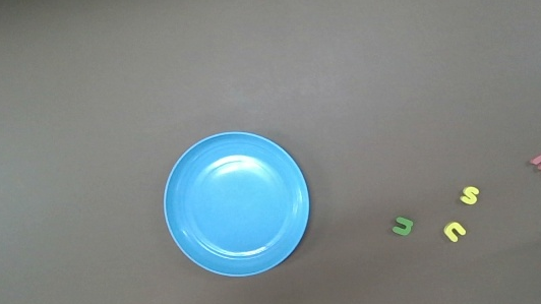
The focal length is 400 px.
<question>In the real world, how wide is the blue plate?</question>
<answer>Approx. 200 mm</answer>
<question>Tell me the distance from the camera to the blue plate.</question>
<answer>Approx. 553 mm</answer>
